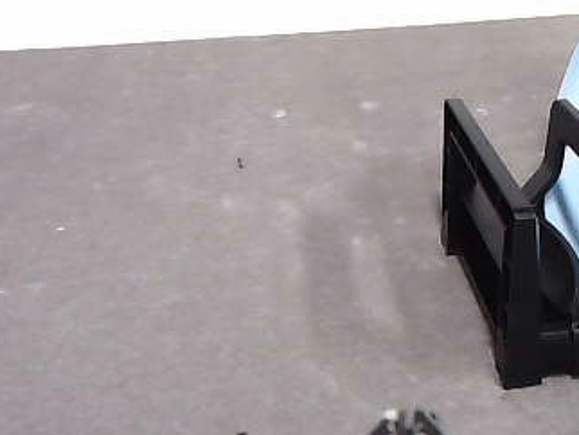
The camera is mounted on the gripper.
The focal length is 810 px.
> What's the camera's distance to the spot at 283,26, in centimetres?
Approx. 78.4cm
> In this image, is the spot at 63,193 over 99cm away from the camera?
No
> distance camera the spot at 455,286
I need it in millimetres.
Approx. 381mm
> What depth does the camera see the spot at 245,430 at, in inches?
Approx. 12.0in
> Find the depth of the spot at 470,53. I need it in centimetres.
Approx. 68.9cm
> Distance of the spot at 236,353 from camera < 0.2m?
No
